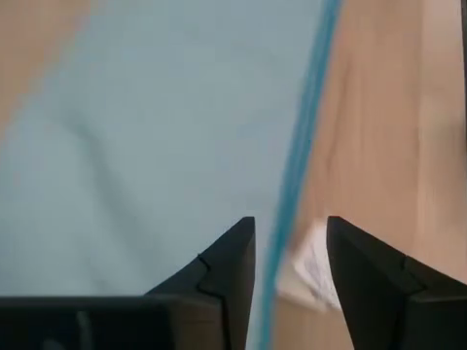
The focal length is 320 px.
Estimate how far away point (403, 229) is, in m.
0.212
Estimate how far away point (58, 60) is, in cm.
20.0
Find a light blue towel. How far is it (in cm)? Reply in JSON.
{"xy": [155, 147], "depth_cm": 19.3}
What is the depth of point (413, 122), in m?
0.249
